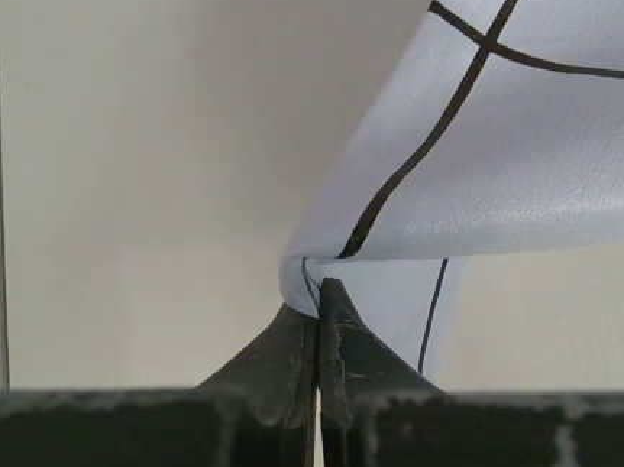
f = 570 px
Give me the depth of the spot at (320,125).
28.4 cm.
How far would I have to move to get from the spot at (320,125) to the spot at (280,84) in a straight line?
3.2 cm.
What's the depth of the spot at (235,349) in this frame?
28.0 cm.
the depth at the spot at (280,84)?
29.1 cm.
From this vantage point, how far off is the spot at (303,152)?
28.4 cm.
